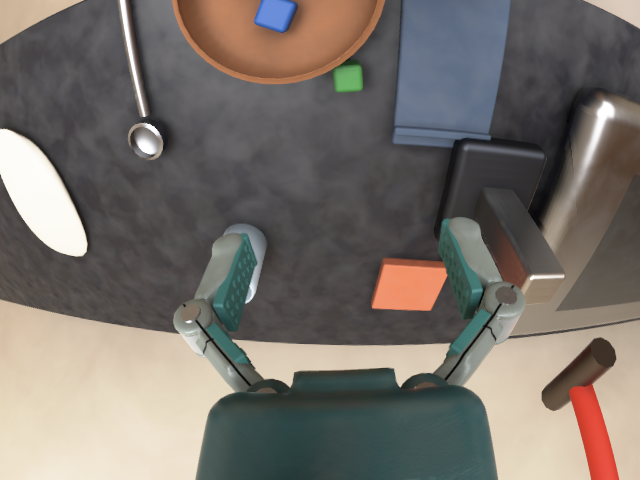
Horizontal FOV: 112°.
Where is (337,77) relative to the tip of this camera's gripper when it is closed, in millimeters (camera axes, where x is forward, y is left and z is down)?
(174, -8, -159)

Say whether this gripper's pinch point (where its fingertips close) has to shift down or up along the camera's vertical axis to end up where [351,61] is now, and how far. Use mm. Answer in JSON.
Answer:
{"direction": "up", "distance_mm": 183}

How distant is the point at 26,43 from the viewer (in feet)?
0.873

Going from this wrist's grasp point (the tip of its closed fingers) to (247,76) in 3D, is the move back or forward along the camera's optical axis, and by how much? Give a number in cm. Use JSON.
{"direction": "forward", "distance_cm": 16.3}

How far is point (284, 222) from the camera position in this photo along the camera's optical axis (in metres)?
0.463

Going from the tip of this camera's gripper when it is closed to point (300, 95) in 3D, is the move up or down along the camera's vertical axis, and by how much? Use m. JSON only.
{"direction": "up", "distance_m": 0.161}

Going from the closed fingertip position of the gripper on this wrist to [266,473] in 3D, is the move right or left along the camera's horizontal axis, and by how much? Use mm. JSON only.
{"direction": "left", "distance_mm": 18}

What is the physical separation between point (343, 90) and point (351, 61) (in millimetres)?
35

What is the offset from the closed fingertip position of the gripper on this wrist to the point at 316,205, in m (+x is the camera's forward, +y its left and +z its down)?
(0.321, 0.014, -0.047)

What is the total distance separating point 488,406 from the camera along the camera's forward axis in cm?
75.5

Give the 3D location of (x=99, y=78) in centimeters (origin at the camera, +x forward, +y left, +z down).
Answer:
(31.8, 28.3, -20.7)

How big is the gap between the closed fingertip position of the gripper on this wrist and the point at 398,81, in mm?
268

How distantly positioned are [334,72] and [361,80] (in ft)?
0.091

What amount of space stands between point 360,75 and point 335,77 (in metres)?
0.025

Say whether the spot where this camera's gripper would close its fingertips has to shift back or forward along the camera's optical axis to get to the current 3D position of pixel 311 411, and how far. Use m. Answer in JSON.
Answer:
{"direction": "back", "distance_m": 0.066}

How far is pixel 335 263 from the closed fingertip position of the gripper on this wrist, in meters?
0.394

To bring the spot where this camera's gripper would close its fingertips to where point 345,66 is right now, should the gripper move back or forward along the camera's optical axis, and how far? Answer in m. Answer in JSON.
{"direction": "forward", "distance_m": 0.167}

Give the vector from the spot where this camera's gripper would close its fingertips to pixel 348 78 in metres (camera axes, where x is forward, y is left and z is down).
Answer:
(0.174, -0.019, -0.158)

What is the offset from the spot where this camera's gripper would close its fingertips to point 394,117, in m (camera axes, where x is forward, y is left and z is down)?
(0.224, -0.074, -0.137)

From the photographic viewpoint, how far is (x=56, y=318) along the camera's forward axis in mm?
976
